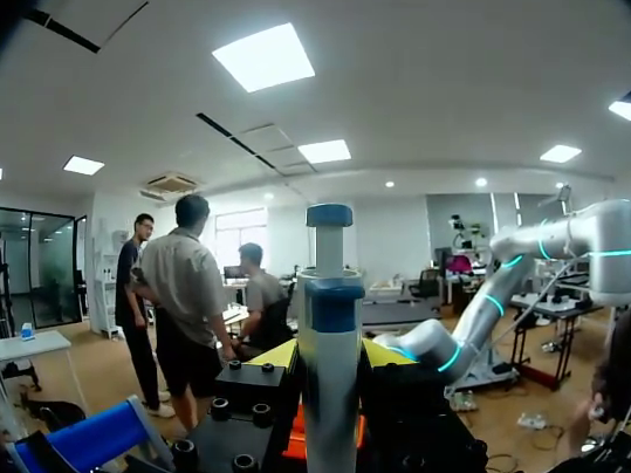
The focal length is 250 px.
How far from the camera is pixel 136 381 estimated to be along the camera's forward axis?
5.916 ft

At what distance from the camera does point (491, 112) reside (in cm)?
190.4

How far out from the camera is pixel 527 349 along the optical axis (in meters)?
1.954

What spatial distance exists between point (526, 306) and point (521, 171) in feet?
9.446

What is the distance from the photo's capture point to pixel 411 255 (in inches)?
196.21

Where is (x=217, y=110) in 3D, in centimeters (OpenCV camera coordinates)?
(-95.0, -121.1, 203.5)

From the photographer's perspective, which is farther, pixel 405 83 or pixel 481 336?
pixel 405 83

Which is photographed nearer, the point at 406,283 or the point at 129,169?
the point at 129,169

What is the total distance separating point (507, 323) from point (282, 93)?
14.596 feet

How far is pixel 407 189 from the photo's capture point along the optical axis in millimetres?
4619

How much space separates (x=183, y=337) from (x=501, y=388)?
8.053 ft

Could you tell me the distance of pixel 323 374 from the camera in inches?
3.35

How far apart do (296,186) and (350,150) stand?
1487 mm

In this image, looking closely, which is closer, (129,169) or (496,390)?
(496,390)

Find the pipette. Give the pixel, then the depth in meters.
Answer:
(328, 400), 0.085 meters

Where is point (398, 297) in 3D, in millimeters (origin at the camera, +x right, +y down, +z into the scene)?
(932, 689, 2631)

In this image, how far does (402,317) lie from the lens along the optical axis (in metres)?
1.758

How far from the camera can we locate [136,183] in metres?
3.394
